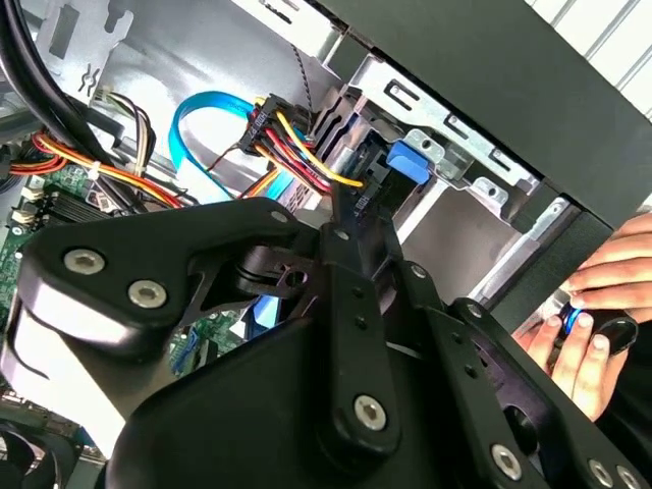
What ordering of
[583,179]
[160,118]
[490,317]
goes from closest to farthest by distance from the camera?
[490,317]
[583,179]
[160,118]

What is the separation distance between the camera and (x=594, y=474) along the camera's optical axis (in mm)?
75

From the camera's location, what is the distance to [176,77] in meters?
0.276

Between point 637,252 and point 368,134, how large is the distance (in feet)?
1.037

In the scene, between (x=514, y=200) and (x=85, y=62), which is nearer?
(x=514, y=200)

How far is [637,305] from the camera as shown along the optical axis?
0.343 meters

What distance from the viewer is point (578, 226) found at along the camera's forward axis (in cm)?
15.7

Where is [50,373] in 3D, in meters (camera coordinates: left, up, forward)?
(0.050, -0.024, 0.072)

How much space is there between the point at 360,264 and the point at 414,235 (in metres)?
0.186

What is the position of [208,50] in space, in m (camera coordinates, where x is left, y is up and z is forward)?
(0.079, 0.129, 0.270)

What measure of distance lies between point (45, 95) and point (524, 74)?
19.2 cm

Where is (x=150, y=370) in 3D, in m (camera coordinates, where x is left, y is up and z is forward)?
(0.030, -0.022, 0.070)

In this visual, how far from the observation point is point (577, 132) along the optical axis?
0.140m

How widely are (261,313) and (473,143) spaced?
0.113m

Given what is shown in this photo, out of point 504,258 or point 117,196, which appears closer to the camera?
point 504,258

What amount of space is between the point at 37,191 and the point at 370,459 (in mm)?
300

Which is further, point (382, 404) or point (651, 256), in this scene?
point (651, 256)

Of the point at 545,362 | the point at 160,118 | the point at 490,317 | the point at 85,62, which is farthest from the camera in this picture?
the point at 545,362

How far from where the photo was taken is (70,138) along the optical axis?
194 mm

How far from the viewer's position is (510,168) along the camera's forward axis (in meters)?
0.148

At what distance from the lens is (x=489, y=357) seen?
0.357 ft

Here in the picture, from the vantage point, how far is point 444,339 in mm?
92
